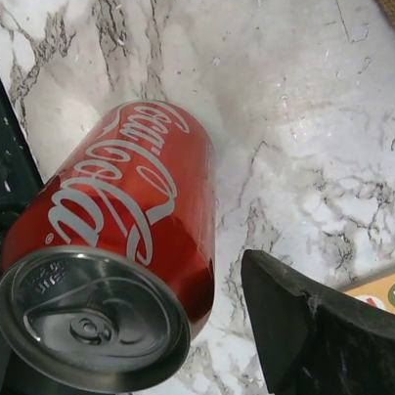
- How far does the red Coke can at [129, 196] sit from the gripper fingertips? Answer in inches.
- approx 2.0 inches
